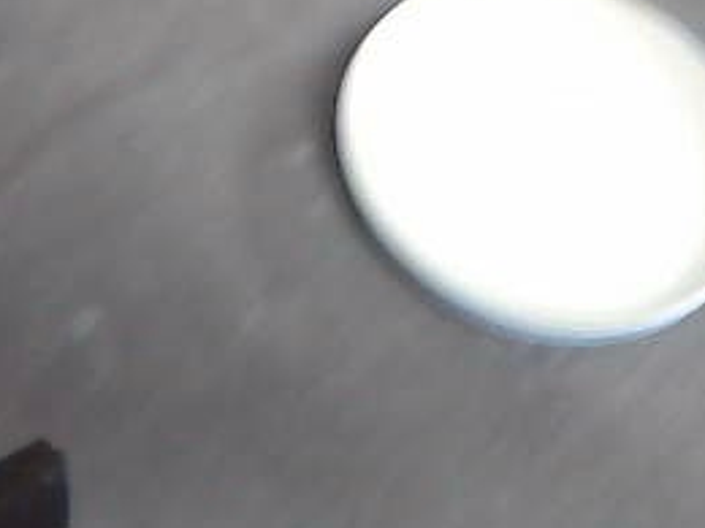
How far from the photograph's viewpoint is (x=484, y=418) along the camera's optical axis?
1.776 feet

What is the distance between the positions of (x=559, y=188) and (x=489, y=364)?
0.307 ft

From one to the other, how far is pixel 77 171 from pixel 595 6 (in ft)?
0.88

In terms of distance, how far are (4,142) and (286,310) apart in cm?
15.3

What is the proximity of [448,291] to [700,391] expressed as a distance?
125mm

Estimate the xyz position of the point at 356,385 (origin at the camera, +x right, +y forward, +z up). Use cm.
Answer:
(0.2, 54.4, -5.3)

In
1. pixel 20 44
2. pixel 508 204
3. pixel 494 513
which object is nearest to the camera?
pixel 494 513

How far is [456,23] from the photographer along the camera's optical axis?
1.994 ft

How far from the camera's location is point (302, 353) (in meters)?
0.55

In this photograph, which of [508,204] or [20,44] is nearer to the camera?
[508,204]

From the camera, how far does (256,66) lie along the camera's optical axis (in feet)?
2.02

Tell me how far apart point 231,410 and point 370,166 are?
125mm

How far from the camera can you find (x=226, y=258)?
0.57 m

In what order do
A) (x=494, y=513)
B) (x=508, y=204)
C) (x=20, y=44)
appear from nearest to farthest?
(x=494, y=513) → (x=508, y=204) → (x=20, y=44)

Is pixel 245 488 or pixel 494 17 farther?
pixel 494 17

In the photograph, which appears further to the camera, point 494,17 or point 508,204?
point 494,17

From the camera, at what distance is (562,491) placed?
0.53 m

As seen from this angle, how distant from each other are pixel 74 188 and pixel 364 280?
137mm

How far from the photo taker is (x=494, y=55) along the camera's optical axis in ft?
2.00

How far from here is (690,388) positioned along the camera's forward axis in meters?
0.55

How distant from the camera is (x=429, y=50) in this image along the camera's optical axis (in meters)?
0.60

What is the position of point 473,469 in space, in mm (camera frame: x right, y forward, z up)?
(52, 531, -88)

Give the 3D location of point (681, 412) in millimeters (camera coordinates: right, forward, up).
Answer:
(148, 548, -68)
